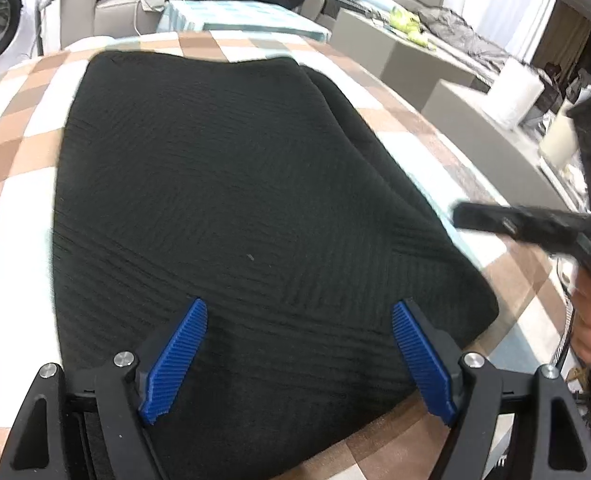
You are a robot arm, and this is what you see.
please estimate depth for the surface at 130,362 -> 7.3 centimetres
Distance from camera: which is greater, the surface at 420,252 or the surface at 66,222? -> the surface at 420,252
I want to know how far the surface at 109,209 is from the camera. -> 15.9 centimetres
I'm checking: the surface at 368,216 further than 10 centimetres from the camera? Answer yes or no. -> yes
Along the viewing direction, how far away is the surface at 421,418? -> 15.4 centimetres
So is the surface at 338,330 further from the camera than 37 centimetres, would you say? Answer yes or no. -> no
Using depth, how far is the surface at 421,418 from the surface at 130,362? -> 17.7 centimetres
